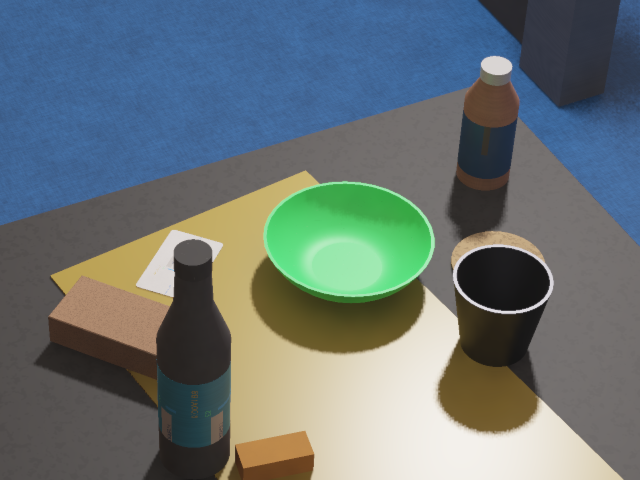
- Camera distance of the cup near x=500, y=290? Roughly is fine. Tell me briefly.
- That's 167 cm.
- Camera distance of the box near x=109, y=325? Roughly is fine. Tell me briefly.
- That's 162 cm.
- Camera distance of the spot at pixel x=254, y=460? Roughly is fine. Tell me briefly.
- That's 153 cm.
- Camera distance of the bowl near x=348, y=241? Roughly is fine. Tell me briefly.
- That's 176 cm.
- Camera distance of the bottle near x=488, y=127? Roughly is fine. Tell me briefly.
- That's 178 cm.
